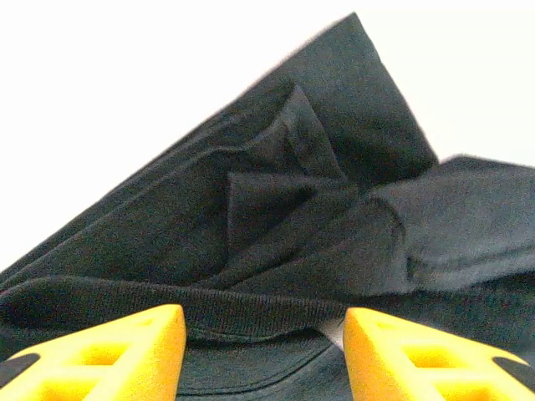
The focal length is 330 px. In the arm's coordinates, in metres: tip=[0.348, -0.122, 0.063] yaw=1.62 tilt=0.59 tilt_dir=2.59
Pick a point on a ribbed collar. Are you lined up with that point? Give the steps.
Ribbed collar: at (252, 310)
Spot straight below the gripper: (258, 317)
Error right in the picture ≈ -0.002 m
Error up in the picture ≈ 0.002 m
Picture right, in the arm's axes = (cos(yaw), sin(yaw)) = (cos(1.62), sin(1.62)) = (-0.049, 0.999)
Picture up, in the arm's axes = (-sin(yaw), cos(yaw)) = (-0.999, -0.049)
Move = error right × picture right + error up × picture up = -0.002 × (-0.049, 0.999) + 0.002 × (-0.999, -0.049) = (-0.002, -0.002) m
New position = tip + move = (0.348, -0.122) + (-0.002, -0.002) = (0.346, -0.124) m
Length of the move = √((-0.002)² + (-0.002)²) = 0.003 m
Lined up (within 0.02 m)? 0.003 < 0.02, so yes
